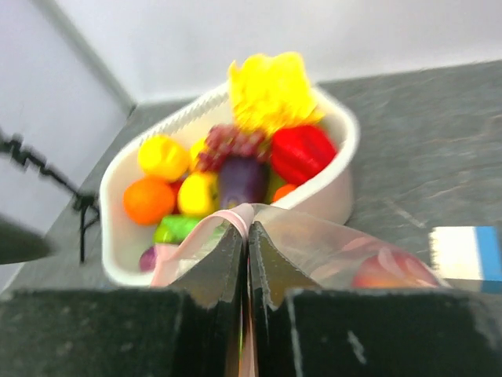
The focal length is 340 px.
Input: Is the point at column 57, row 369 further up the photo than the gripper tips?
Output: Nope.
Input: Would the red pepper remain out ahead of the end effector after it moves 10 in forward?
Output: nope
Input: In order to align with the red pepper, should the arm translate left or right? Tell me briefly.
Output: I'm going with right.
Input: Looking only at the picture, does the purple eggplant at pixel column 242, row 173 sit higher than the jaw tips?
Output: Yep.
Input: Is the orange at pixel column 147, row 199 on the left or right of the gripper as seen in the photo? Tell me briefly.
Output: Left for the orange at pixel column 147, row 199.
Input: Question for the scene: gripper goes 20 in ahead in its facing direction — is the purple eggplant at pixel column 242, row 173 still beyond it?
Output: nope
